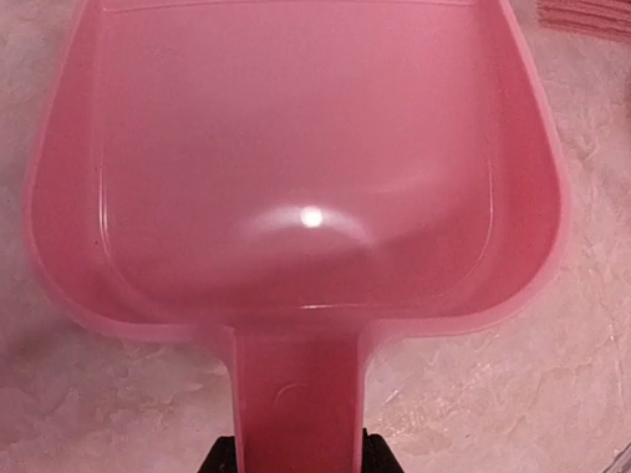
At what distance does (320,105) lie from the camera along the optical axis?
12.4cm

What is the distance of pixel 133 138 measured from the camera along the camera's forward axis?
0.119m

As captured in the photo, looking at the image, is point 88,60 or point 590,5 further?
point 590,5

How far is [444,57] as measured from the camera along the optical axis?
127 mm

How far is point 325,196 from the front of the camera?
0.395 ft

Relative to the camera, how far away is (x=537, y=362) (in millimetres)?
233

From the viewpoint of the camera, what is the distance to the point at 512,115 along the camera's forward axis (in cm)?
11.4

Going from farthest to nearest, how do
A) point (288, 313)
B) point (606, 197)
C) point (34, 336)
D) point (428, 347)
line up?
point (606, 197)
point (428, 347)
point (34, 336)
point (288, 313)

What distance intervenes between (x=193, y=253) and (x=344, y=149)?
51 millimetres

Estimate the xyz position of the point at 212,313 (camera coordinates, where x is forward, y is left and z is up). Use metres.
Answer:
(0.114, 0.028, -0.021)

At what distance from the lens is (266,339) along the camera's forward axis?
7.6 centimetres

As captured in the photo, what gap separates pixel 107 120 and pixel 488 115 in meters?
0.115

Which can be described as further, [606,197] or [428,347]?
[606,197]

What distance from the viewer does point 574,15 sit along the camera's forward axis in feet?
0.605

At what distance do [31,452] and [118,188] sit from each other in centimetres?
14.6

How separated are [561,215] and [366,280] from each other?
0.174 feet

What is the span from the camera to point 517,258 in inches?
4.06

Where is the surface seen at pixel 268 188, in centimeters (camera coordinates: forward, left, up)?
(12.0, 1.3, 1.3)

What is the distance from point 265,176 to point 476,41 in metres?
0.081

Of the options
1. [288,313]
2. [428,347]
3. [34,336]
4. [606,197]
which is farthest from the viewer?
[606,197]

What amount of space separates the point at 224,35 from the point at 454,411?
0.680ft

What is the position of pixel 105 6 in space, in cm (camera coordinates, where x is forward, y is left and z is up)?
(12.5, 7.1, 7.9)

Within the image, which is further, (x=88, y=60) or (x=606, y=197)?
(x=606, y=197)
